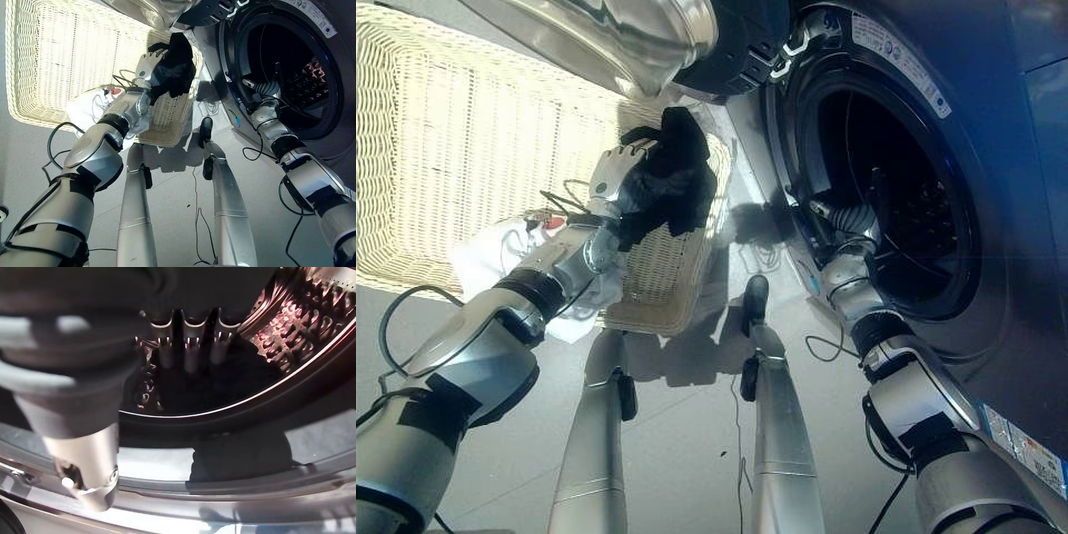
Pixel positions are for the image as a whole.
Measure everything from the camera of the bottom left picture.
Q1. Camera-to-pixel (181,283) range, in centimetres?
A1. Approximately 6.1 cm.

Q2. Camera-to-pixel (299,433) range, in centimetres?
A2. Approximately 13.2 cm.

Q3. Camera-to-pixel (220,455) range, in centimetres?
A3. Approximately 16.1 cm.

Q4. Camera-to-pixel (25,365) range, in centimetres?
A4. Approximately 4.7 cm.

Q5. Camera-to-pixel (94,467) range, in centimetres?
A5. Approximately 7.2 cm.

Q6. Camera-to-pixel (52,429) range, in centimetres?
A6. Approximately 5.8 cm.

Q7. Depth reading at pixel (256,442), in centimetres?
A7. Approximately 15.5 cm.

